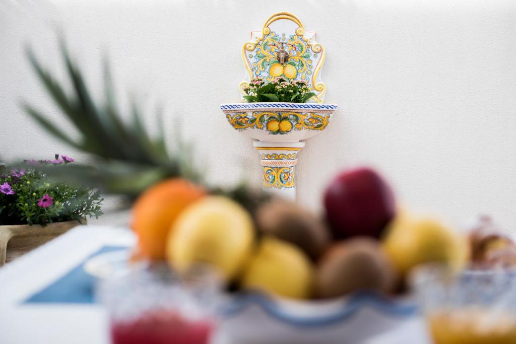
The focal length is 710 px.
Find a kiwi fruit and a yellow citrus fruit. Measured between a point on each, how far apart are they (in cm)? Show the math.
Kiwi fruit: pixel (355, 269), depth ≈ 58.6 cm
Yellow citrus fruit: pixel (211, 236), depth ≈ 59.7 cm
Gap in the image plane ≈ 12.1 cm
Depth gap = 59.7 - 58.6 = 1.1 cm
Distance = √(gap in the image plane² + depth gap²) = √(12.1² + 1.1²) = 12.1 cm
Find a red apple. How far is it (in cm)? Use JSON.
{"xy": [359, 203], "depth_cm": 66.7}
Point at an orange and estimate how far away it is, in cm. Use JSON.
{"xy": [162, 214], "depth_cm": 63.6}
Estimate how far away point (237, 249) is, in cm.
60.3
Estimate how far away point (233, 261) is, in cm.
60.6
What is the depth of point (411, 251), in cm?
61.8
